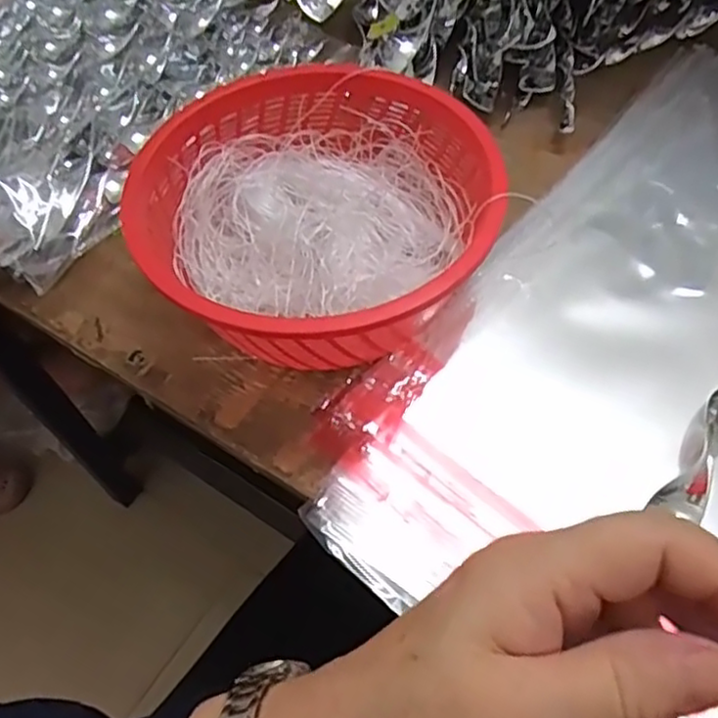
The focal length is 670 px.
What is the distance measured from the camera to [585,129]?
449mm

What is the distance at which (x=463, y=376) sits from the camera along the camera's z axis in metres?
0.344

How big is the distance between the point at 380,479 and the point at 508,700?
0.153 metres

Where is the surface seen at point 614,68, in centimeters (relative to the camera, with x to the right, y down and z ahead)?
(18.0, -20.4, 47.3)

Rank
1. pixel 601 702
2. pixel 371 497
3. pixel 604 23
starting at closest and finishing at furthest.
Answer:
pixel 601 702 < pixel 371 497 < pixel 604 23

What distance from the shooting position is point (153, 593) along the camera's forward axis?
1.281 m

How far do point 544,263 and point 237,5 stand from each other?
0.310 meters

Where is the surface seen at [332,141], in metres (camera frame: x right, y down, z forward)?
(-0.016, -0.130, 0.400)

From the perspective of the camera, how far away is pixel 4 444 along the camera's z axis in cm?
106.0

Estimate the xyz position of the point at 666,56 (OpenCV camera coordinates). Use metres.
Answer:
(0.218, -0.214, 0.475)

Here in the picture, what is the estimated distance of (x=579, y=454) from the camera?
1.079ft

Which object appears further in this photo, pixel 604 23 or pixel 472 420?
pixel 604 23

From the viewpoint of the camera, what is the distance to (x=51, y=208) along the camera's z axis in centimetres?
37.6

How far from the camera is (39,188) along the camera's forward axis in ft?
1.250

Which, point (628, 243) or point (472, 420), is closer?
point (472, 420)

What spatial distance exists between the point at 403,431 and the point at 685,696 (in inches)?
6.96

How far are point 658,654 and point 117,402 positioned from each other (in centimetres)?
93.1

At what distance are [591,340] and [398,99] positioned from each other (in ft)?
0.560

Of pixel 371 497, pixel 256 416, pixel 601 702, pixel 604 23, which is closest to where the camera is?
pixel 601 702

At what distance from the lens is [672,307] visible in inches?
14.28

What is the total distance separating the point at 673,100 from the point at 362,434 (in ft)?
1.024

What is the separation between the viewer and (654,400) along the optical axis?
34.3cm

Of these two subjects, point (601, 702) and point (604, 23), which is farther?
point (604, 23)
